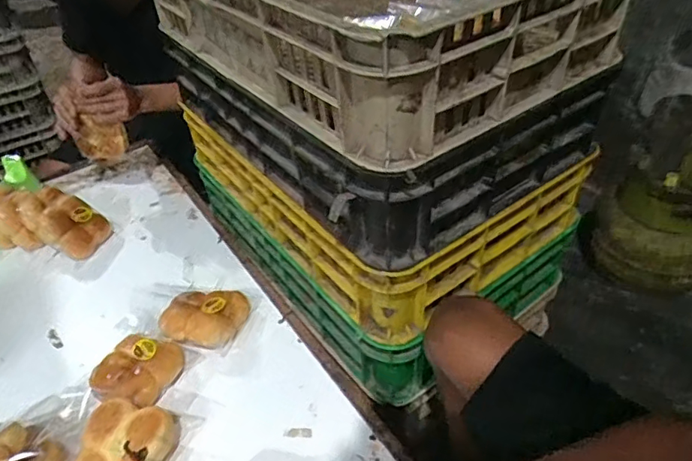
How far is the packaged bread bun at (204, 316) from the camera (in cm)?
79.5
